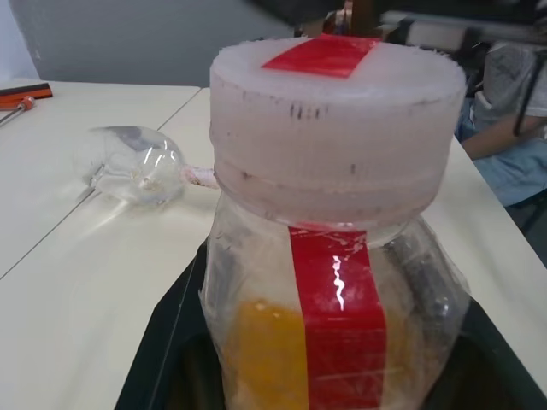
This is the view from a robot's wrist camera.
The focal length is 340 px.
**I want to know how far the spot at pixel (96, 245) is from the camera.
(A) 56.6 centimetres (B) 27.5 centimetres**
B

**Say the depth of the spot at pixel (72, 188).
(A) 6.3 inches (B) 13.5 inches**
B

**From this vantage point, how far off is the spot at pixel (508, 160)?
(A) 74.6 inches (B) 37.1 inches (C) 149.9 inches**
B

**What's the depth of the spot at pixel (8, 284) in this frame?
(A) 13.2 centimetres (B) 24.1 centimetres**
B

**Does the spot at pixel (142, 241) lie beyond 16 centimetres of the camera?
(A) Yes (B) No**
A

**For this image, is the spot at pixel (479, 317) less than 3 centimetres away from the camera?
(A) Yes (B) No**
B

